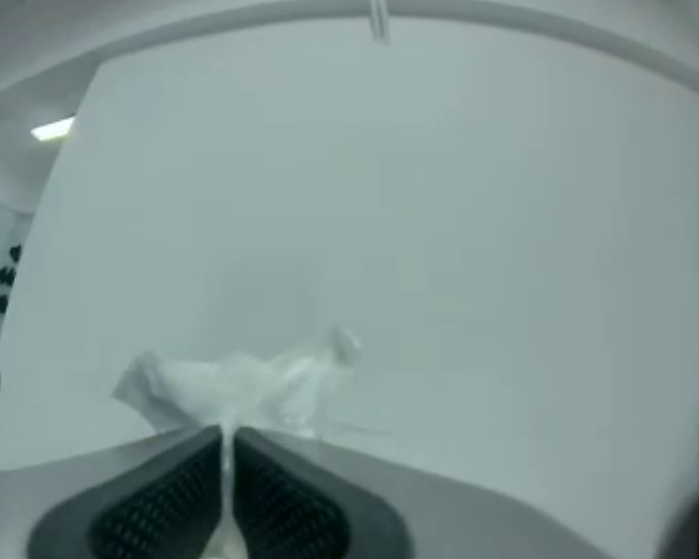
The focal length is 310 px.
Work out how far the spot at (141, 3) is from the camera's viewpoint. I'd say 82.3cm.
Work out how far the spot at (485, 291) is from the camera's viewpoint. I'd say 61.3cm.
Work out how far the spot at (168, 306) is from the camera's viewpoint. I'd say 57.6cm.
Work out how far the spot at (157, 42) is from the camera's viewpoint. I'd say 79.5cm.
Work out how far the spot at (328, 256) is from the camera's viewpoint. I'd say 61.7cm.
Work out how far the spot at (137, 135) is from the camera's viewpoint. I'd say 69.0cm.
